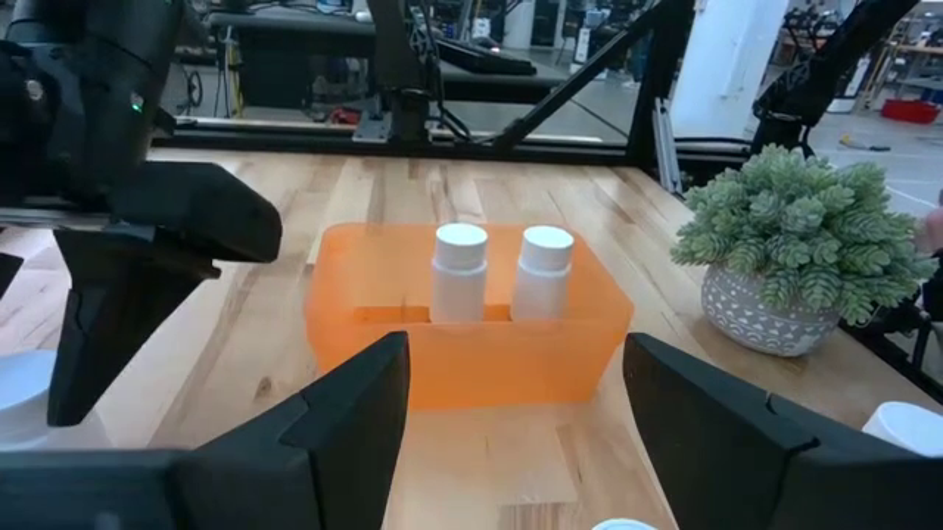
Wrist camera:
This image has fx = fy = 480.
Tool tip moves 30 cm along its heading. Still short of the orange basket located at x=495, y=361 afterwards? Answer in JSON. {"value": false}
Checking alignment with the cap located at x=548, y=240: does the arm go left or right? Answer in JSON. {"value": "right"}
Check the wrist cam and decide if the hand goes up or down to aim at the orange basket. Answer in JSON. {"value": "down"}
Along the approach direction, how far must the gripper still advance to reach the bottle located at x=460, y=262 (centimetres)? Answer in JSON. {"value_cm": 19.6}
If the hand keeps moving straight where it points, how far until the fingertips are level with the cap located at x=548, y=240 (centimetres)? Answer in JSON. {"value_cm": 21.4}
From the jaws, how far left or right is the bottle located at x=460, y=262 (centimetres)? Answer in JSON. Count right as positive. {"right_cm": -2.1}
